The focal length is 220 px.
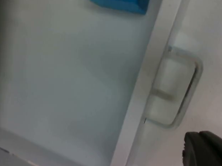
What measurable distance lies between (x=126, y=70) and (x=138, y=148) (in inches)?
3.34

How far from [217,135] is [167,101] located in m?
0.05

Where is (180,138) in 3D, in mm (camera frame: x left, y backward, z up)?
(-68, -214, -54)

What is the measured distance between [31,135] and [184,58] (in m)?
0.21

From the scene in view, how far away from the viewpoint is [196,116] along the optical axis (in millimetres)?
206

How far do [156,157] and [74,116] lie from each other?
4.16 inches

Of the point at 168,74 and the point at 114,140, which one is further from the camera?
the point at 114,140

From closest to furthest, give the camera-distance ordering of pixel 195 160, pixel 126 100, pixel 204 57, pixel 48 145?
pixel 195 160
pixel 204 57
pixel 126 100
pixel 48 145

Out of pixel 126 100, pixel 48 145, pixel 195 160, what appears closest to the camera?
pixel 195 160

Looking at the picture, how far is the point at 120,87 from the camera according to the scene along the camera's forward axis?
238mm

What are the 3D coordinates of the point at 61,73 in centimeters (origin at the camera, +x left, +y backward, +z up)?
(6.0, -26.5, 1.1)

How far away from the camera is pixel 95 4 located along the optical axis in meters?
0.24

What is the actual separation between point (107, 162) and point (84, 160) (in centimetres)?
3.2

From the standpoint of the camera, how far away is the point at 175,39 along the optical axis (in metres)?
0.21

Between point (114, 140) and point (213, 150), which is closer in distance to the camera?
point (213, 150)

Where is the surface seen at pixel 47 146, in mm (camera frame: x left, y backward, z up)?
(82, -285, -83)

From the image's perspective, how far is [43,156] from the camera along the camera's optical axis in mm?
286

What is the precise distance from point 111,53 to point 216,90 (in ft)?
0.36

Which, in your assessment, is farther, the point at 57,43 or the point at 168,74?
the point at 57,43

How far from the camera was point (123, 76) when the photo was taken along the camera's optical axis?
235 mm

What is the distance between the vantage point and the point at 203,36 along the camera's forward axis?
0.651 feet

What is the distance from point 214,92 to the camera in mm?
198

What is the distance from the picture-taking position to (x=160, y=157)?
0.23 metres
